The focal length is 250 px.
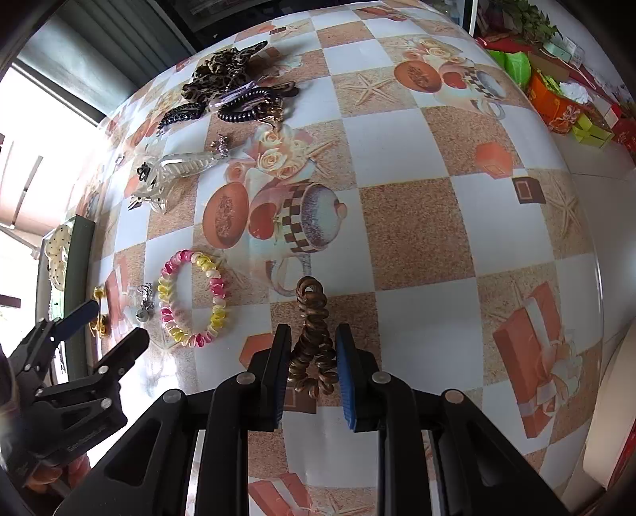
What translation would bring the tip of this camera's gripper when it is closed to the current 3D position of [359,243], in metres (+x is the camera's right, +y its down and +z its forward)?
(0.027, -0.052, 0.012)

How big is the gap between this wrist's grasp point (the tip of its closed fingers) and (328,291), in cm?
2.8

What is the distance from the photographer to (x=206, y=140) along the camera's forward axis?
0.19 metres

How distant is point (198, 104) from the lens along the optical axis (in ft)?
0.67

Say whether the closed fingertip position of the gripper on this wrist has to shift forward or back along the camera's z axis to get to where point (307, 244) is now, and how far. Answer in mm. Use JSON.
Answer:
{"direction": "forward", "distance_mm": 20}

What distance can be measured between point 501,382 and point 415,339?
66mm

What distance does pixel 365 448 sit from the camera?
11.8cm

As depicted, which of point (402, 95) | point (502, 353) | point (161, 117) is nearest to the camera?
point (502, 353)

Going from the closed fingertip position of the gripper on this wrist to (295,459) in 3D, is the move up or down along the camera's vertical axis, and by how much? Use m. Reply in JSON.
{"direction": "down", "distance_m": 0.088}

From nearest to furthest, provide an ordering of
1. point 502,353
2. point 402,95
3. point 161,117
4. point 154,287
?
point 502,353 → point 402,95 → point 154,287 → point 161,117

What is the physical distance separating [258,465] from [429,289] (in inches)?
6.51

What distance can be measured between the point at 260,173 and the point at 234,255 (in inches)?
2.51

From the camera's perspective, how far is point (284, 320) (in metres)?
0.14

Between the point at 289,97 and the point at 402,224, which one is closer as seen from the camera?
the point at 402,224

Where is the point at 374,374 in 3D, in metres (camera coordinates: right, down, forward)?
(0.021, 0.035, 0.076)

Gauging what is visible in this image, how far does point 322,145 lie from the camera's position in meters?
0.16

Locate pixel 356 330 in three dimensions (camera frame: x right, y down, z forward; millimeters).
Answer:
(25, 34, 133)

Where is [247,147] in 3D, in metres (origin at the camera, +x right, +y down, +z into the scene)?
(-0.053, -0.102, 0.178)

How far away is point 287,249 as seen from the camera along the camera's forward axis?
152 mm

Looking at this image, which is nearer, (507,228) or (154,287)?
(507,228)

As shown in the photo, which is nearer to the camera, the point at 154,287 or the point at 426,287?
the point at 426,287

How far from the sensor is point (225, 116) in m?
0.18

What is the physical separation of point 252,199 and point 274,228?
0.101ft

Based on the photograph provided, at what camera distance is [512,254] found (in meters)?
0.11

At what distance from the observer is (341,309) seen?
0.451 feet

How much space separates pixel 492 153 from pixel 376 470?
22.6 cm

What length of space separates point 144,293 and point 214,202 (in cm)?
10.4
